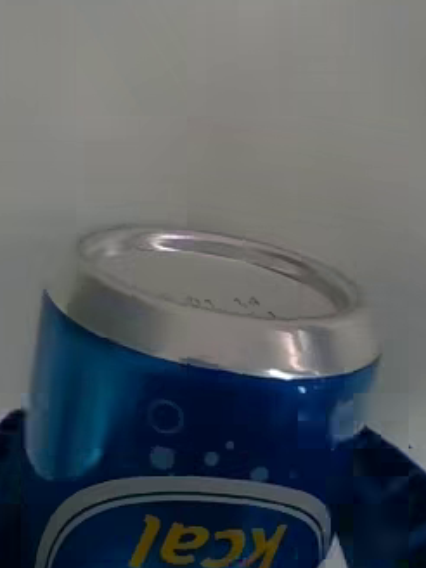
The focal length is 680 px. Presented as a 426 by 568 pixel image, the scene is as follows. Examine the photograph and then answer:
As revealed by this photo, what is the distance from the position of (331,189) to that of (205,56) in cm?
3.4

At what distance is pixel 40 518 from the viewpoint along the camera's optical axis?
0.102 metres

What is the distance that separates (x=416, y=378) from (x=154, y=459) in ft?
0.213

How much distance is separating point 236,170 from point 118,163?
0.074ft

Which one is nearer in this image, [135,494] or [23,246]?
[135,494]

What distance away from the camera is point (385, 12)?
0.119m

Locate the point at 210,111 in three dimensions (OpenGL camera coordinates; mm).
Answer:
(-1, 32, -126)

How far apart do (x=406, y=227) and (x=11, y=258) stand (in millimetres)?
77

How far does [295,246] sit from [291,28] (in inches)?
1.58

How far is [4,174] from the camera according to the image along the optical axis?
0.429ft

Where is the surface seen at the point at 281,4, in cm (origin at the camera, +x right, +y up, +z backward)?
(1.2, 5.0, -12.0)

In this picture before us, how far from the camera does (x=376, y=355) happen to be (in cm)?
13.1

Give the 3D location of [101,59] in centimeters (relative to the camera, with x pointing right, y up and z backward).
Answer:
(-2.1, 4.2, -12.4)

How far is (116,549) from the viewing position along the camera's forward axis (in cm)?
9.6

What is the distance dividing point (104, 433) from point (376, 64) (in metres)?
0.079

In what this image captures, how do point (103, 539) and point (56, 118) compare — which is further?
point (56, 118)

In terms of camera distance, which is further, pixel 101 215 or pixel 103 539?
pixel 101 215

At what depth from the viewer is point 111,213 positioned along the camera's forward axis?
132 mm

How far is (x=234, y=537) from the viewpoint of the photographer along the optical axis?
97mm

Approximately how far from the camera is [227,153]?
0.128m

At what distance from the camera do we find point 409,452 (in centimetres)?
14.2
